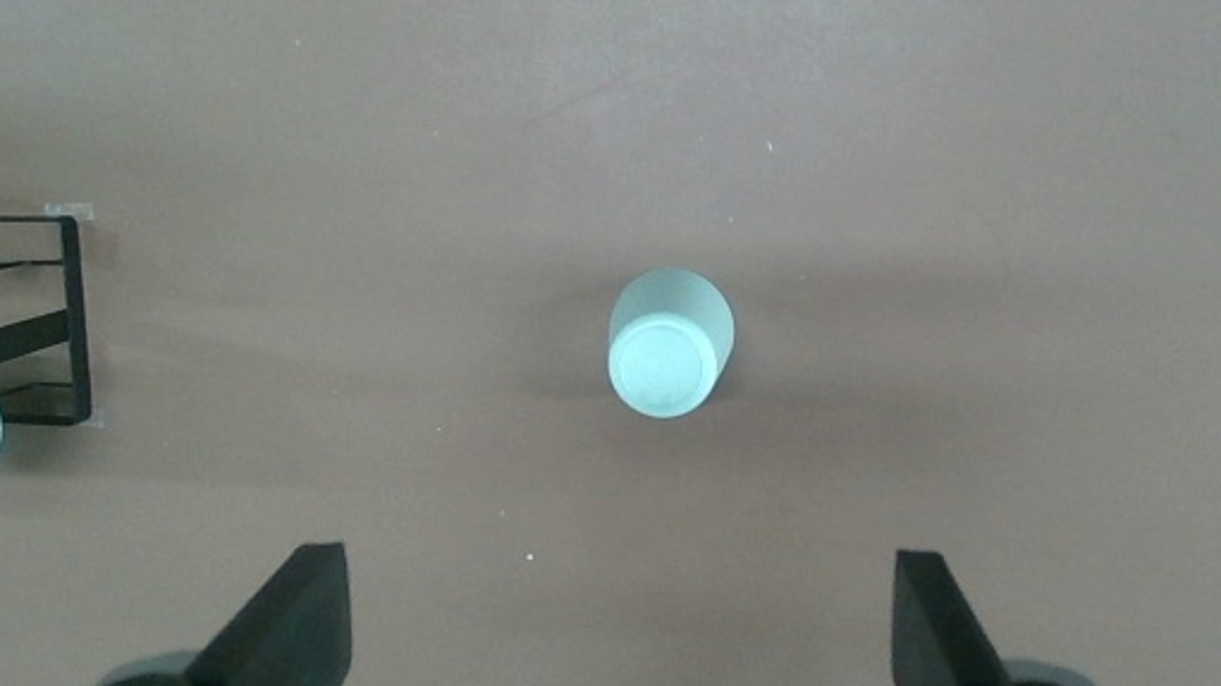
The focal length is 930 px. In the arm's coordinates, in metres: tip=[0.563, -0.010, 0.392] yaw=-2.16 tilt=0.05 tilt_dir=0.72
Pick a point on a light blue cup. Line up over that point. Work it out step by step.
Light blue cup: at (672, 321)
Where the gripper would land: (700, 267)
Error right in the image: about -0.012 m
Error up in the image: about -0.016 m
Image right, in the arm's axes = (cos(yaw), sin(yaw)) = (cos(-2.16), sin(-2.16)) = (-0.556, -0.831)
Image up, in the arm's axes = (-sin(yaw), cos(yaw)) = (0.831, -0.556)
Move = error right * image right + error up * image up = -0.012 * (-0.556, -0.831) + (-0.016) * (0.831, -0.556) = (-0.007, 0.019) m
Target = tip + move = (0.563, -0.010) + (-0.007, 0.019) = (0.556, 0.009) m
Length of the move = sqrt((-0.007)^2 + 0.019^2) = 0.02025 m
Already lined up (within 0.02 m)? 0.02025 >= 0.02, so no
